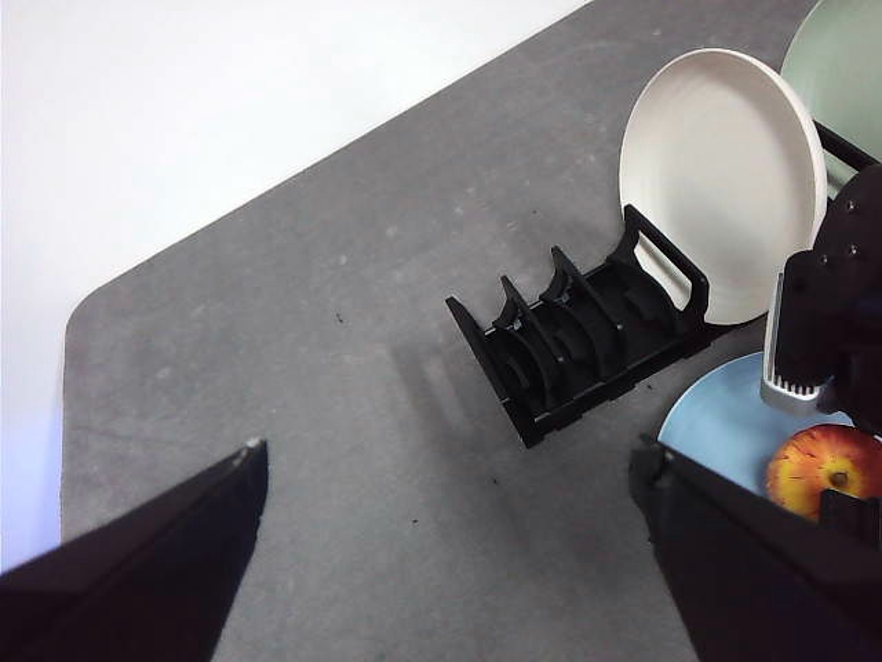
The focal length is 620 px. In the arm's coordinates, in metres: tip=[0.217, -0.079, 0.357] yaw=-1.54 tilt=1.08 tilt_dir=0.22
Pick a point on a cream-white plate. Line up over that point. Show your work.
Cream-white plate: at (717, 174)
Going straight down, the gripper lands: below the image
Offset right in the image ≈ 0.135 m
Offset up in the image ≈ 0.334 m
Image right, in the arm's axes = (cos(yaw), sin(yaw)) = (cos(-1.54), sin(-1.54)) = (0.031, -1.000)
Image up, in the arm's axes = (-sin(yaw), cos(yaw)) = (1.000, 0.031)
Move = offset right · image right + offset up · image up = 0.135 · (0.031, -1.000) + 0.334 · (1.000, 0.031) = (0.338, -0.125) m
New position = tip + move = (0.217, -0.079) + (0.338, -0.125) = (0.555, -0.204) m
Length of the move = √(0.338² + (-0.125)²) = 0.360 m
Lined up to begin with (within 0.02 m)? 0.360 ≥ 0.02, so no
